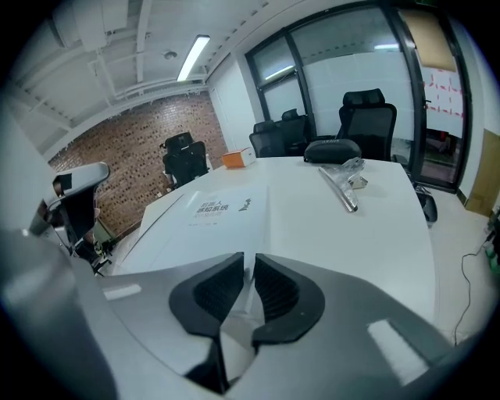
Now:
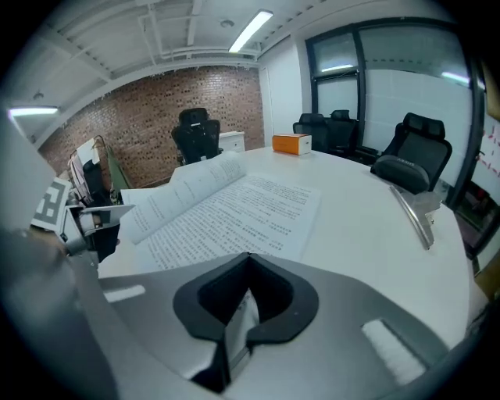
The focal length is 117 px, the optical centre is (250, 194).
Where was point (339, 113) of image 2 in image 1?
[288, 114]
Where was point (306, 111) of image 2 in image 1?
[258, 120]
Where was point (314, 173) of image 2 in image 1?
[251, 179]
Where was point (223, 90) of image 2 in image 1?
[180, 118]
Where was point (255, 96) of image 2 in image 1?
[210, 118]
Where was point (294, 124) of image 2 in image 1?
[251, 135]
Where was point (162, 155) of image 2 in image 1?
[134, 195]
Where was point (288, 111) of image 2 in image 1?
[243, 124]
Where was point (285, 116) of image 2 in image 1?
[241, 130]
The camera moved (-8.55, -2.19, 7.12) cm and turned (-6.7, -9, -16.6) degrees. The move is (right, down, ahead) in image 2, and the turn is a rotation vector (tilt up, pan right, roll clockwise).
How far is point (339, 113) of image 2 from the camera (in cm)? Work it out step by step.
Same point in image 1: (288, 114)
Lens distortion: too large to triangulate
Depth: about 132.2 cm
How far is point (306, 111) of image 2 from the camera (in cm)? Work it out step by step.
Same point in image 1: (258, 120)
Lens distortion: too large to triangulate
Depth: about 177.8 cm
